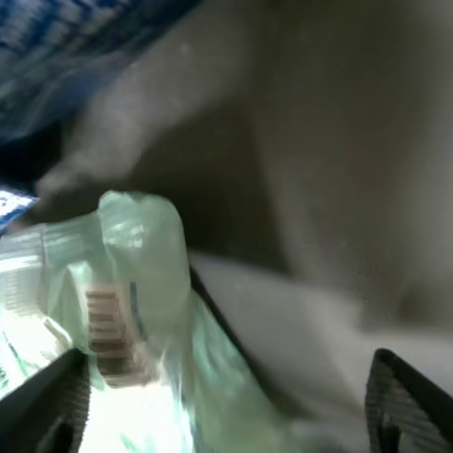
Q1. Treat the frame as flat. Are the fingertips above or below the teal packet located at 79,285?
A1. below

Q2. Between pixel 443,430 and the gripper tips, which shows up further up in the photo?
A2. the gripper tips

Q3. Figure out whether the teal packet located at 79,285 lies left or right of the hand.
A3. left

